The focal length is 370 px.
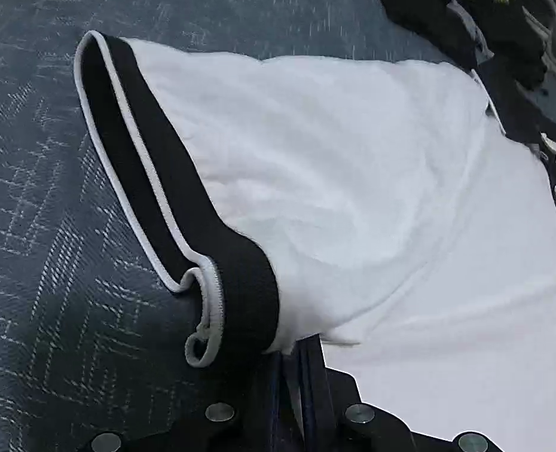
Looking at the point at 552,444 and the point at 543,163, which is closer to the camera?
the point at 552,444

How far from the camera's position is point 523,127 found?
26.6 centimetres

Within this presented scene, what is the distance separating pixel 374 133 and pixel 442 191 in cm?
4.7

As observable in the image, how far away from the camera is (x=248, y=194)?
12.9cm

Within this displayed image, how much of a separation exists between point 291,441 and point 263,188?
0.288ft

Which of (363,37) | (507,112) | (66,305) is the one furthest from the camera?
(507,112)

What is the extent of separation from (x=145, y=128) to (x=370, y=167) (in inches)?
3.80

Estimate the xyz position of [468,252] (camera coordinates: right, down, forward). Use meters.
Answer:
(0.097, 0.013, 0.169)

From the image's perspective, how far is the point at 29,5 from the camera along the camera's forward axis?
135 mm

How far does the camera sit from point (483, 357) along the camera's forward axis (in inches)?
5.71

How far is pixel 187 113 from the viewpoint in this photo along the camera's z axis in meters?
0.129

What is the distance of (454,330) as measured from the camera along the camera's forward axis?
143 mm

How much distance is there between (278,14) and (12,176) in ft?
0.588

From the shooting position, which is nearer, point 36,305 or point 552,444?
point 36,305

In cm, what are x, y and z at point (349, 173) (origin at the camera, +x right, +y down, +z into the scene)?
(3.0, -2.2, 15.1)

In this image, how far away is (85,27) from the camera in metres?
0.141

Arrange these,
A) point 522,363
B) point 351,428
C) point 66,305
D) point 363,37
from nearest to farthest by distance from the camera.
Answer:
point 351,428 → point 66,305 → point 522,363 → point 363,37

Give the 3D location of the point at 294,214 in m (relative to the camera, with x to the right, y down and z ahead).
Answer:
(0.006, -0.004, 0.132)

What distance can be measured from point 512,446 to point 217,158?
0.193 m

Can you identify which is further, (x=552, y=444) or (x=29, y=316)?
(x=552, y=444)

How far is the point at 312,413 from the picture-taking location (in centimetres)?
7.8

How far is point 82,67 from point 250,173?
0.259 feet

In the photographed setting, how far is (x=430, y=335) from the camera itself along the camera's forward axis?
138 mm
